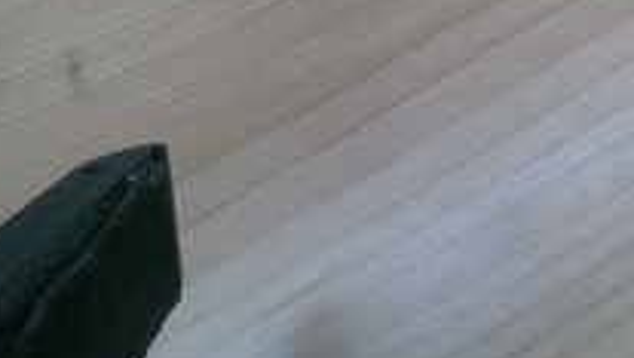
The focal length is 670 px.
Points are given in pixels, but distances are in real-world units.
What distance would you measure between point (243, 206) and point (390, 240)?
0.033 m

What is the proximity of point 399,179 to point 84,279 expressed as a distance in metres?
0.082

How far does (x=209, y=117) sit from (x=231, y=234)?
0.096 ft

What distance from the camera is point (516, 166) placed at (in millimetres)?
138

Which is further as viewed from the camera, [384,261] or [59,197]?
[384,261]

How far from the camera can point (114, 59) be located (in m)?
0.171

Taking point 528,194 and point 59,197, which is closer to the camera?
point 59,197

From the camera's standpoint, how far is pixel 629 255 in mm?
127

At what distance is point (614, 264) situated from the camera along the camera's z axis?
0.127m

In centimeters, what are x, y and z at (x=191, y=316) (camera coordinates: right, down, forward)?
(-2.5, 2.8, 14.3)

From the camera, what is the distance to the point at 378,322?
0.134 m

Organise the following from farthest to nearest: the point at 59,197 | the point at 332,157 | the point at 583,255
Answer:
the point at 332,157, the point at 583,255, the point at 59,197

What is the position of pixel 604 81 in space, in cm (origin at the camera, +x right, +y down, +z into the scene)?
(6.4, -2.2, 14.0)

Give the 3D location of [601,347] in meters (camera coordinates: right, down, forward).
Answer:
(0.054, 0.032, 0.122)

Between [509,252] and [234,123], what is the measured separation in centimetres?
6.9

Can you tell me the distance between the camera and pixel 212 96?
16.1 cm

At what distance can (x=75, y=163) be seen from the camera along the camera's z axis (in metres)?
0.163

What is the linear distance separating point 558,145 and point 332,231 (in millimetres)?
52

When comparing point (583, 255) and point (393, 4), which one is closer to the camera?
point (583, 255)

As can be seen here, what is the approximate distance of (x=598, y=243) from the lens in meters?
0.129

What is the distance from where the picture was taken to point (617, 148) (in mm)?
134

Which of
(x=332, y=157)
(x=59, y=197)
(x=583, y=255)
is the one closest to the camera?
(x=59, y=197)
